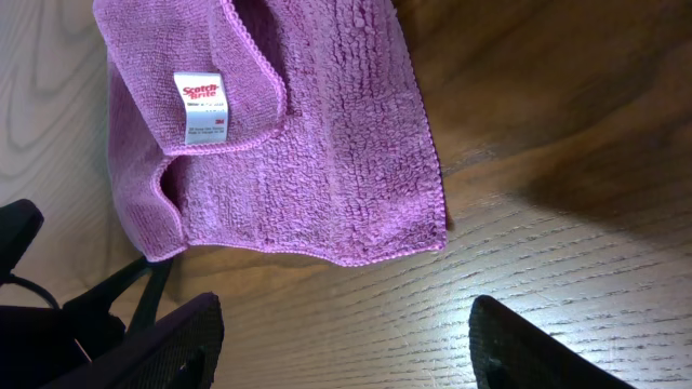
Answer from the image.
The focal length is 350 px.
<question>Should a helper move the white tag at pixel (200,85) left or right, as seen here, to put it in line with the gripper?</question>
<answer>right</answer>
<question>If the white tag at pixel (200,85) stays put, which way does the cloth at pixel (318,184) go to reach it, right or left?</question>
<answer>left</answer>
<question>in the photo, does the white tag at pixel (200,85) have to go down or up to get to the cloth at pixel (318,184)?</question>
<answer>down</answer>
